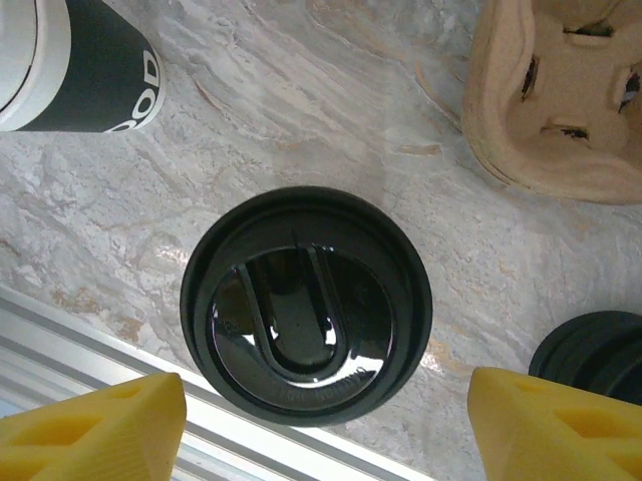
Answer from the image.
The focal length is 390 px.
Input: Please work out how wide the coffee is.
Output: 0.088 m.
Input: Depth check: which is nearer the camera, the dark cup or the coffee?
Output: The coffee.
